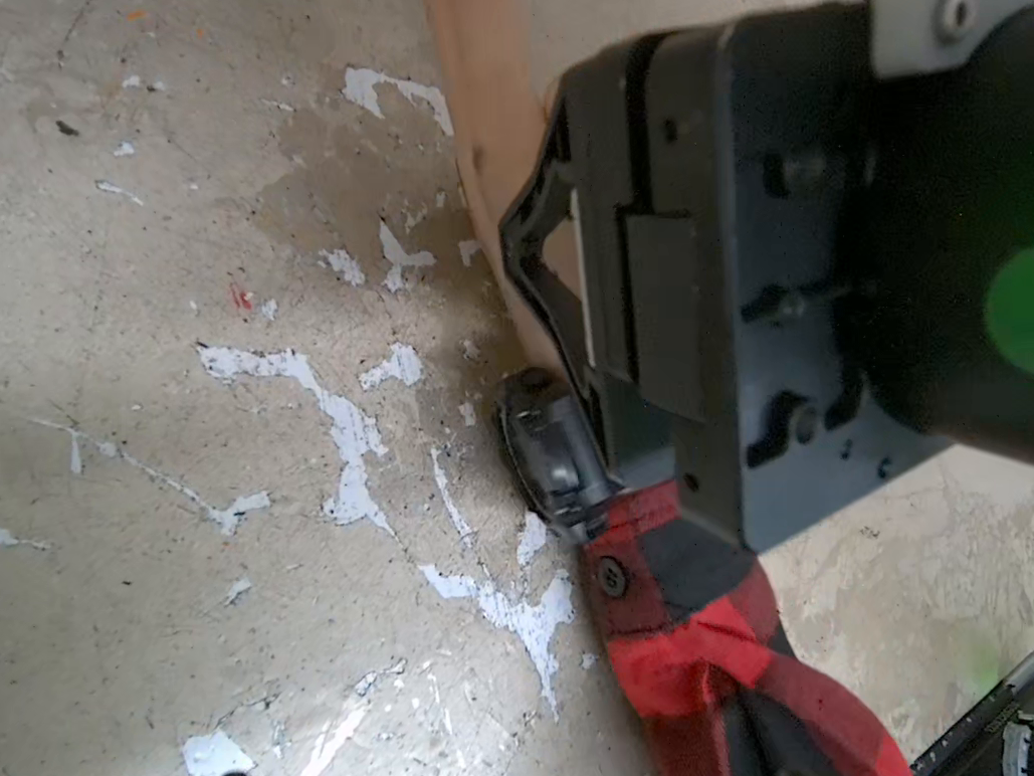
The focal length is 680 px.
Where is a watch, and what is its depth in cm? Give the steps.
Location: (547, 452)
Endpoints: (515, 373), (584, 521)
Size in the image = √((584 − 515)² + (521 − 373)²) = 163 px
Actual size ≈ 5.3 cm
Depth = focal length × actual size ÷ size in the image = 680 × 5.3 ÷ 163 = 22.1 cm
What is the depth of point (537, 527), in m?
0.245
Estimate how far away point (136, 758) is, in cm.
16.6
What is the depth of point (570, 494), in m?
0.222
